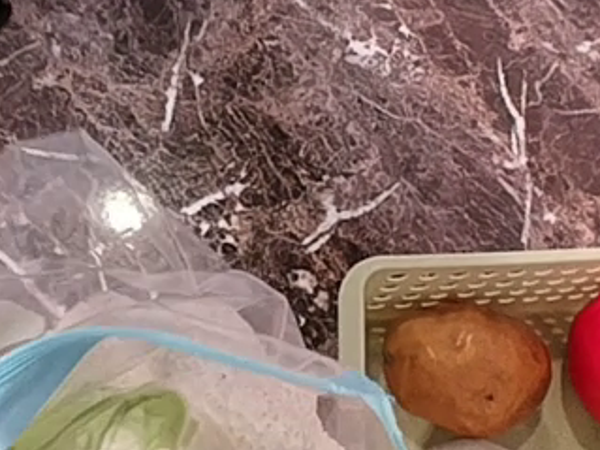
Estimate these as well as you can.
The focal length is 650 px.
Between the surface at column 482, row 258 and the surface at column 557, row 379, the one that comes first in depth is the surface at column 482, row 258.
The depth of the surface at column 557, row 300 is 35 centimetres.
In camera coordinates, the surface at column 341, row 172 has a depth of 38 centimetres.
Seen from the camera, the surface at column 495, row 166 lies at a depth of 39 centimetres.
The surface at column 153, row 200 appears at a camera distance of 36 centimetres.
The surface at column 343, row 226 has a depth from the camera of 37 centimetres.
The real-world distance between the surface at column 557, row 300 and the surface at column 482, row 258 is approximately 9 centimetres.
